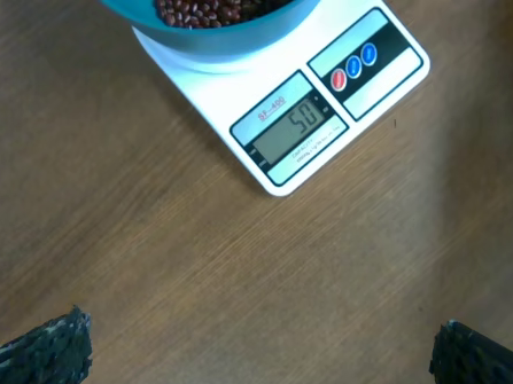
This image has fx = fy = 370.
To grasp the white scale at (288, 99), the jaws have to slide right.
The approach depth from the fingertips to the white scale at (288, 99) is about 20.1 centimeters.
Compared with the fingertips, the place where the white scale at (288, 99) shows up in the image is higher.
